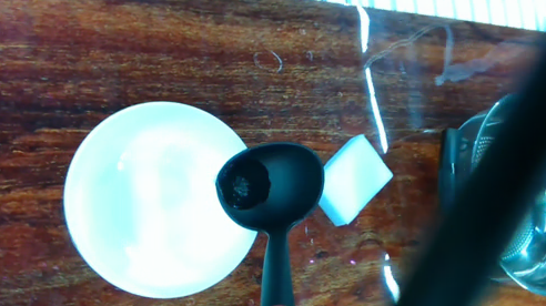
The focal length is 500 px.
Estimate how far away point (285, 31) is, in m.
0.64
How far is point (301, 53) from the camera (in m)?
0.65
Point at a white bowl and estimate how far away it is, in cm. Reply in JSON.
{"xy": [160, 241], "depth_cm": 53.0}
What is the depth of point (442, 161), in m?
0.60
